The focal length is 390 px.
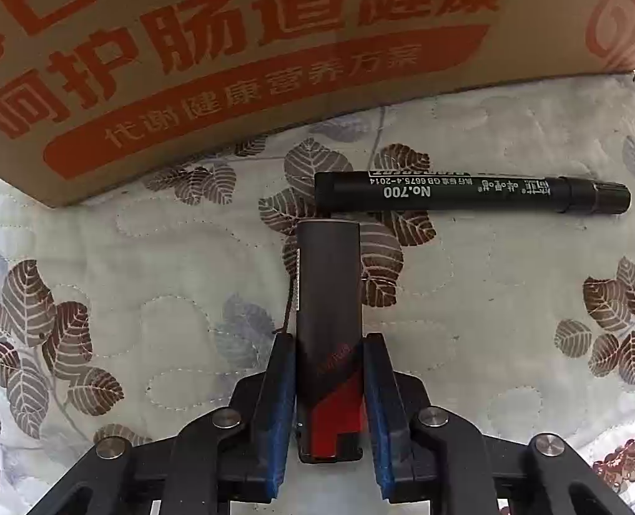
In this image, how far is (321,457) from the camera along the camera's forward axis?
10.5 centimetres

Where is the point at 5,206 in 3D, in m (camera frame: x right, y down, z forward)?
(-0.140, -0.022, 0.129)

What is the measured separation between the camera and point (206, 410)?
115mm

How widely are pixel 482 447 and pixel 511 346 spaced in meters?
0.06

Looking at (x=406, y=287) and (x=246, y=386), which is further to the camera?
(x=406, y=287)

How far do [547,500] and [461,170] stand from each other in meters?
0.11

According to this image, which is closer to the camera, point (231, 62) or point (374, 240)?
point (231, 62)

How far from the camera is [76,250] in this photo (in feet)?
0.41

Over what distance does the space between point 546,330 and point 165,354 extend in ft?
0.44

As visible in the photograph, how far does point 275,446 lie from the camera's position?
0.07m

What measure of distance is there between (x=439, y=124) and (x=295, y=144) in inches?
2.24

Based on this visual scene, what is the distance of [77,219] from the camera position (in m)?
0.13

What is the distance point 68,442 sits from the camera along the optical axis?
0.356 feet

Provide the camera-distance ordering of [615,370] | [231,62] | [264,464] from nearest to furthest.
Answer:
[264,464]
[231,62]
[615,370]

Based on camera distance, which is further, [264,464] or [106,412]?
[106,412]

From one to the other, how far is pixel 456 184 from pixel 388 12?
0.196 feet

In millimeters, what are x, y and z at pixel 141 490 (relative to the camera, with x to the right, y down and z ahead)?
(-38, 50, 65)

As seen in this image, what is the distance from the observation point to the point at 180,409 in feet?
0.38

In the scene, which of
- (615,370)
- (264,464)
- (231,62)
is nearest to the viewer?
(264,464)

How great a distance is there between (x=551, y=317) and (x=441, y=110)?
3.58 inches

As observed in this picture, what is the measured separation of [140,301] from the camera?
12.2 centimetres

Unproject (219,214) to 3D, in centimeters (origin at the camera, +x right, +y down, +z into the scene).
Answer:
(-3.4, -1.5, 12.9)

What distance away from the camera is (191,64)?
0.290 ft
